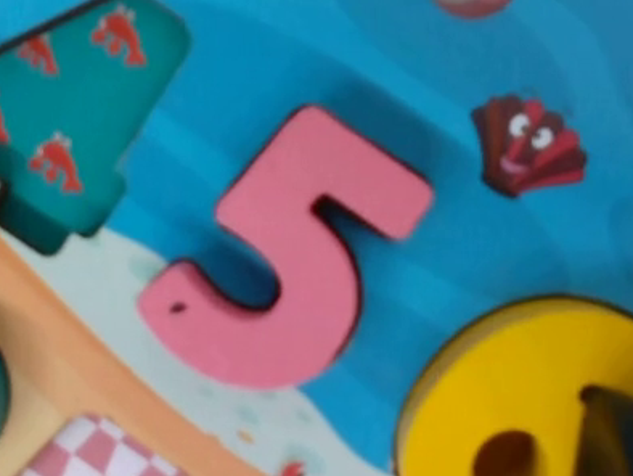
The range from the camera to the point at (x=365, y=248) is 0.127 m.
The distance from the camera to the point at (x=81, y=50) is 0.129 m.
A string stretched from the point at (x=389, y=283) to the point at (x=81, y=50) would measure 0.052 m.
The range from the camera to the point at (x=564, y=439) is 0.124 m.
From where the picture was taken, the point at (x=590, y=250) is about 0.127 m away.
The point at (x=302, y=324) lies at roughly 0.122 m from the camera.
